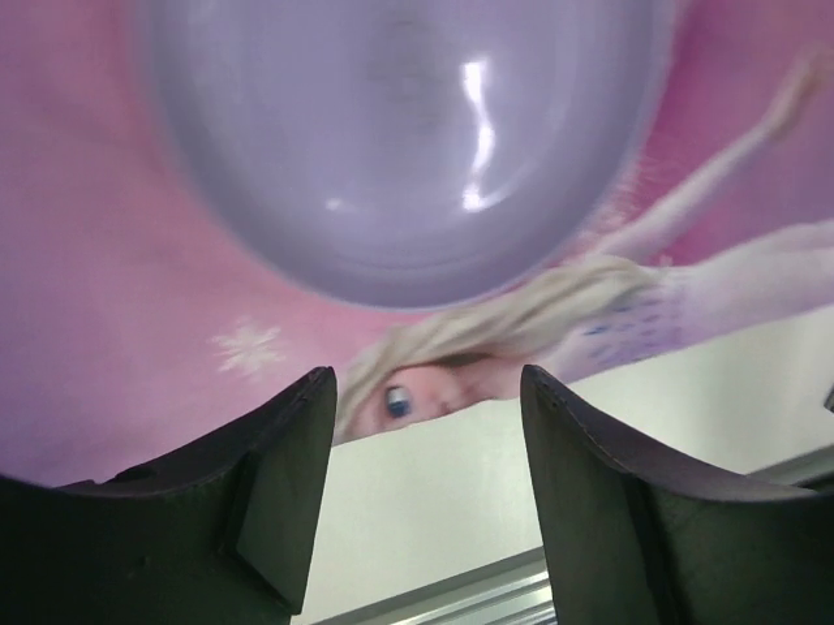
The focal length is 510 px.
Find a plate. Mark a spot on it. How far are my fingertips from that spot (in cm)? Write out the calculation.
Where the fingertips would meet: pixel (426, 379), depth ≈ 14.9 cm
Plate: pixel (407, 155), depth ≈ 22.2 cm
Ahead = object depth - fingertip depth = 22.2 - 14.9 = 7.3 cm
Right of the fingertips ≈ -0.8 cm
Down from the fingertips ≈ -8.8 cm
Straight-line distance = √(ahead² + right² + down²) = √(7.3² + (-0.8)² + (-8.8)²) = 11.5 cm
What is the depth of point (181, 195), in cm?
20.5
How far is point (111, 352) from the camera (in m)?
0.23
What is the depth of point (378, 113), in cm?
21.2
